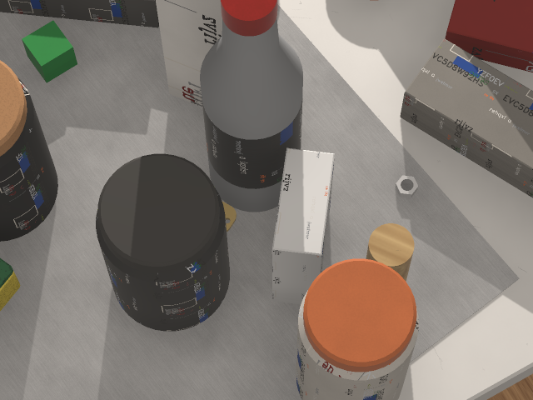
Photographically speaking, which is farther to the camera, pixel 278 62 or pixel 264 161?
pixel 264 161

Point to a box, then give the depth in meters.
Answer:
[301, 223], 0.884 meters

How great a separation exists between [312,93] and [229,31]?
0.741 ft

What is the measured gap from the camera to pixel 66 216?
99.1cm

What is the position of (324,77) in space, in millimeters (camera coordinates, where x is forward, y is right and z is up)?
(1028, 39, 83)

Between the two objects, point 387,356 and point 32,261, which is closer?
point 387,356

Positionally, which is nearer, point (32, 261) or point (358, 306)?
point (358, 306)

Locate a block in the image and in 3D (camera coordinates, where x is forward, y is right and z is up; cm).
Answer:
(50, 51), at (100.8, -14.4, 9.9)

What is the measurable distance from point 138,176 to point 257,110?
0.260 feet

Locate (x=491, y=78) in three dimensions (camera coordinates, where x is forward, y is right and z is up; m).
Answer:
(0.984, 0.147, 0.079)

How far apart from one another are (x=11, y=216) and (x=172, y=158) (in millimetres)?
132

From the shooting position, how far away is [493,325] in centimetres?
96.2

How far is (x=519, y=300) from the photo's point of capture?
38.10 inches

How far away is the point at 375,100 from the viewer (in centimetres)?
102.2

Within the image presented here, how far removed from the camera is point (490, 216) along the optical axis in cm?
99.0

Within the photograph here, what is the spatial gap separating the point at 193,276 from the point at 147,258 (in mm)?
36

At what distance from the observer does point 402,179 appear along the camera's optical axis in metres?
0.992

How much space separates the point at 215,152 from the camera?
0.928 metres

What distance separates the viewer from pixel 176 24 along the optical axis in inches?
36.30
